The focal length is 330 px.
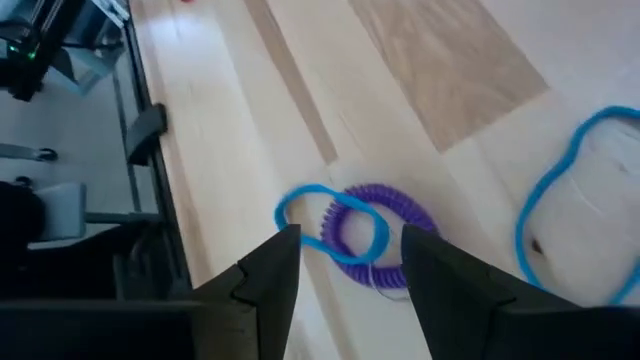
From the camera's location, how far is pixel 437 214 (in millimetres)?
138

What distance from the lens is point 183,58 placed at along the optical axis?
0.26m

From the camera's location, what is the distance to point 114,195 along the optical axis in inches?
83.99

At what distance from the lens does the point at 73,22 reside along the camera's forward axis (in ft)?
1.40

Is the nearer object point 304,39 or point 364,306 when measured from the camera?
point 364,306

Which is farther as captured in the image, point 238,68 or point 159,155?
point 159,155

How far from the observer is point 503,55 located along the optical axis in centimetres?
13.0

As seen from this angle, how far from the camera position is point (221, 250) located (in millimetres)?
214

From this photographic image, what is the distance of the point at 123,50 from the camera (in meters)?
0.34

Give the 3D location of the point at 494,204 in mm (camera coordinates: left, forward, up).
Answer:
(-68, 126, -9)

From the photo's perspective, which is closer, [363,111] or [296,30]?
[363,111]

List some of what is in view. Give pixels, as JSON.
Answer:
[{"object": "purple coiled band", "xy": [410, 209]}, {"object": "blue band", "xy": [330, 225]}]

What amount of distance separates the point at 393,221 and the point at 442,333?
7.3cm

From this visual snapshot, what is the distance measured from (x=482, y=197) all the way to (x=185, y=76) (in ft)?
0.77

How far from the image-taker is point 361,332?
15.2 cm

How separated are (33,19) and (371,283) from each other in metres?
0.59

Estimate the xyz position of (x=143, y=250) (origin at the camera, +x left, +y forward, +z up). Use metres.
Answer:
(0.127, 0.232, -0.049)

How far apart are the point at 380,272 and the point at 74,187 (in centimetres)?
64.1
